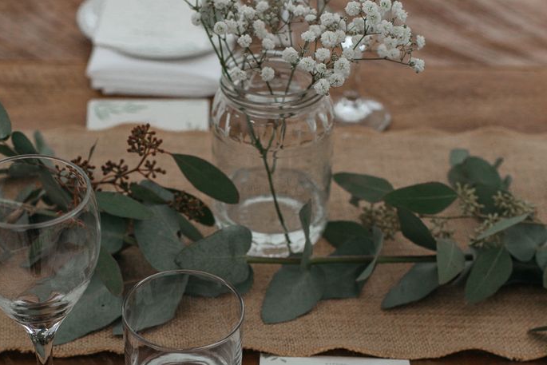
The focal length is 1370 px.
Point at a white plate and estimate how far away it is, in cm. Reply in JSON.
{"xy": [139, 51], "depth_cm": 124.1}
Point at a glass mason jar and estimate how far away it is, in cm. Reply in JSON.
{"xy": [273, 156], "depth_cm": 99.6}
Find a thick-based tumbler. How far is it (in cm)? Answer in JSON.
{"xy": [184, 358], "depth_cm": 88.0}
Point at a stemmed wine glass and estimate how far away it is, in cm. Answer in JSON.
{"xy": [37, 279], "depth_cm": 81.0}
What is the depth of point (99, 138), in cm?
115.9
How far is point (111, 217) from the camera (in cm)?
98.0
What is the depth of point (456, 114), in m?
1.215
